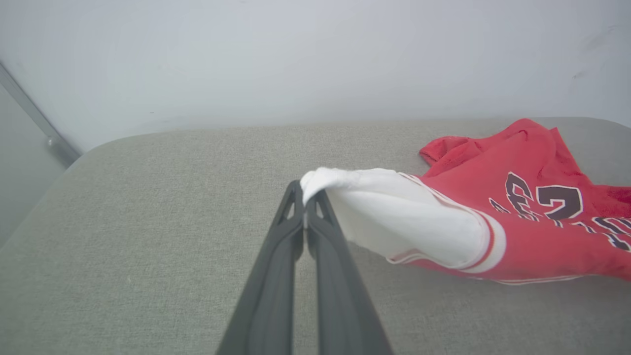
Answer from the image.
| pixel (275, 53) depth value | 52 centimeters. |
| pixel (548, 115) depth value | 68 centimeters. |
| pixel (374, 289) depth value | 23 centimeters. |
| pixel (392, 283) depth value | 23 centimeters. |
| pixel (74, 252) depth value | 26 centimeters. |
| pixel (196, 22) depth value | 46 centimeters. |
